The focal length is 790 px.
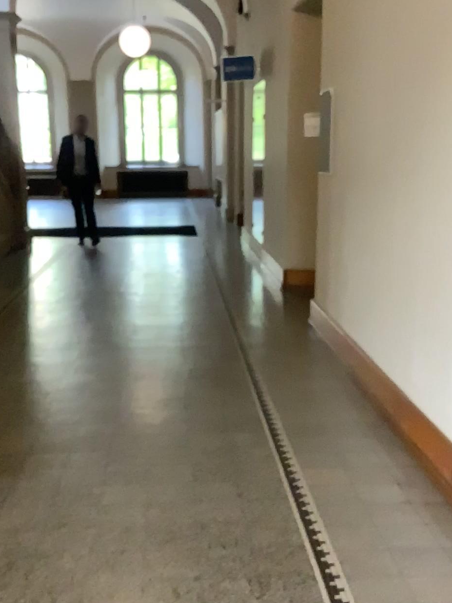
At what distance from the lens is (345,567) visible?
2.73m

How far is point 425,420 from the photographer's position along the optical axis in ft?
11.7

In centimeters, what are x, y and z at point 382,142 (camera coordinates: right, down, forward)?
(82, -83, 419)

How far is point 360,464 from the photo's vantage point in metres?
3.62

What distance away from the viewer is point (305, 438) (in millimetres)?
3952

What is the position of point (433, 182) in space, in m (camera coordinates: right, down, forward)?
(0.88, -0.50, 3.37)

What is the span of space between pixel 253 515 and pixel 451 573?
805mm

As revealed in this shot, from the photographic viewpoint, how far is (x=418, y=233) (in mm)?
3564

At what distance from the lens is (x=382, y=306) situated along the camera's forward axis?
13.8ft

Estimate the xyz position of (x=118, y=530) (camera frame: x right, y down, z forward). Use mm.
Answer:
(-414, 883, 3003)

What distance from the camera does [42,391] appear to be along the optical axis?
4733 mm

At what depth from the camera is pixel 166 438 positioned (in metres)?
3.96

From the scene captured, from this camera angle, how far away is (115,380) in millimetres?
4950

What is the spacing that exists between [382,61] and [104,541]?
278 cm
